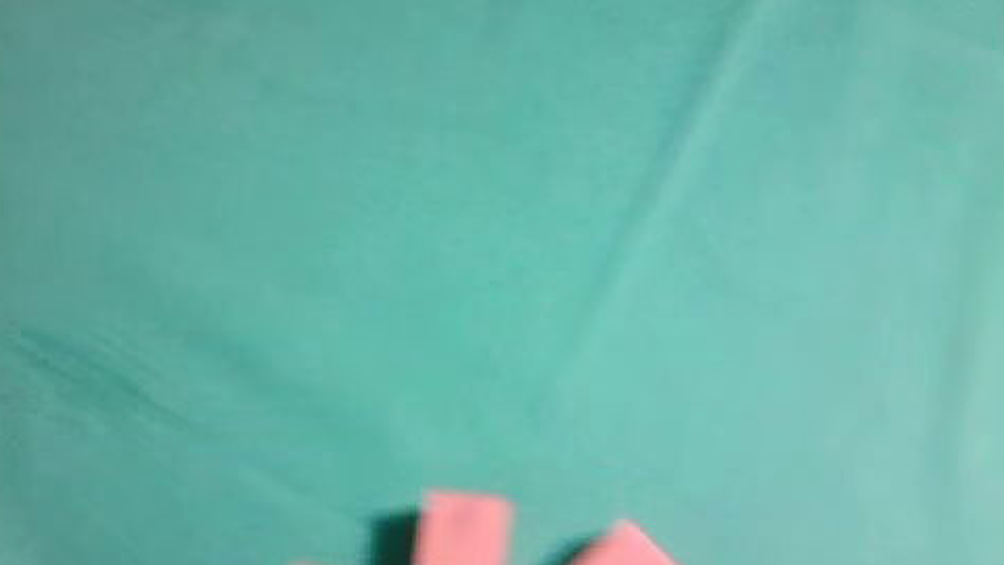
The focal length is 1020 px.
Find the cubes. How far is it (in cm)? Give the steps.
Location: (467, 536)
Opposite edges: (417, 532), (508, 542)
Apparent size = sqrt((508 - 417)^2 + (542 - 532)^2) = 92 px
Physical size: about 3.3 cm
Distance from the camera = focal length * physical size / apparent size = 1020 * 3.3 / 92 = 36.6 cm
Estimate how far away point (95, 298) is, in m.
0.437
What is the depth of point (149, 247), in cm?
44.3
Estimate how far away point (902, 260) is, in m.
0.434
